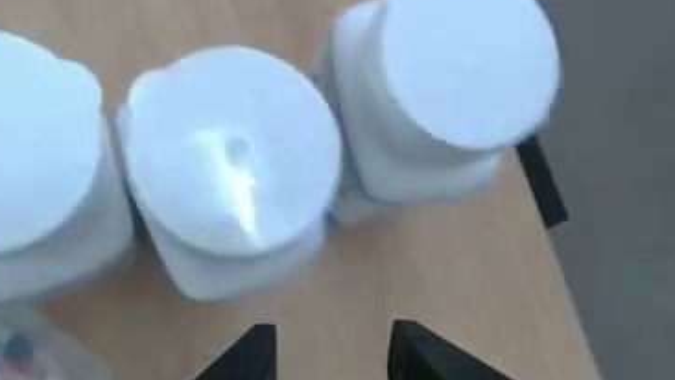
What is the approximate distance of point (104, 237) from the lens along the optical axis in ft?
0.38

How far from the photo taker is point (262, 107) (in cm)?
10.9

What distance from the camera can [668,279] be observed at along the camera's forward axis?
4.772 feet

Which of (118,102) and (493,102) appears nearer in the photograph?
(493,102)

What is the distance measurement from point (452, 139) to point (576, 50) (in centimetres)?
150.7

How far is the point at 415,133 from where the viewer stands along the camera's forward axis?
0.398ft

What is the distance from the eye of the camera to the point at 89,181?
98 millimetres

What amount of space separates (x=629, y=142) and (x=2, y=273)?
5.174 ft

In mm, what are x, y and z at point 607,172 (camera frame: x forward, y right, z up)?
(1461, 621, 35)

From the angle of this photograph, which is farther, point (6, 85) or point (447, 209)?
point (447, 209)

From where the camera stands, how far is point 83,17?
0.18m

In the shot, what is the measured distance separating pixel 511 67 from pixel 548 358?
0.407ft

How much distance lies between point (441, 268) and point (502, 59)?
94 millimetres

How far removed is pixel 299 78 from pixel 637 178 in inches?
60.68

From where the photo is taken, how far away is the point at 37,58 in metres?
0.10

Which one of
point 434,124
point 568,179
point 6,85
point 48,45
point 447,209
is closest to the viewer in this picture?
point 6,85

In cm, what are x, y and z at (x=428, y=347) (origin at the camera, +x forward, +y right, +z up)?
(9.3, 1.4, -2.5)

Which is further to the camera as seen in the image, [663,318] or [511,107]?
[663,318]

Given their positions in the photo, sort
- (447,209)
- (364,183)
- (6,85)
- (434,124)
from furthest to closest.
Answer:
(447,209)
(364,183)
(434,124)
(6,85)

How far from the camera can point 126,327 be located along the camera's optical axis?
0.563 feet

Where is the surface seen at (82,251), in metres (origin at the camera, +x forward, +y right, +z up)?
(0.113, -0.050, -0.012)

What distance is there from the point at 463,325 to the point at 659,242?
144.7cm

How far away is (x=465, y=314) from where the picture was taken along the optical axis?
0.20 metres
